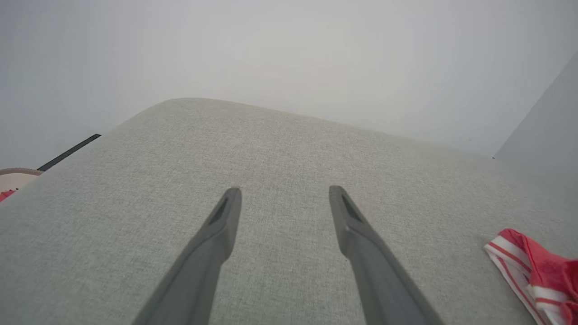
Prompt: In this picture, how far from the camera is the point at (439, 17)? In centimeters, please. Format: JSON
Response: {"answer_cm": 44.9}

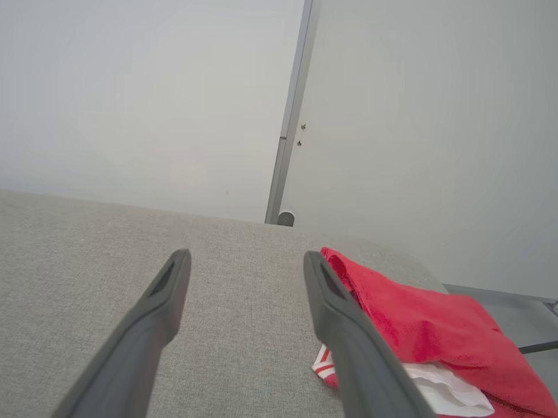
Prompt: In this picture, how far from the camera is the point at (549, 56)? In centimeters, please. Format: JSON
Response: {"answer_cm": 66.7}

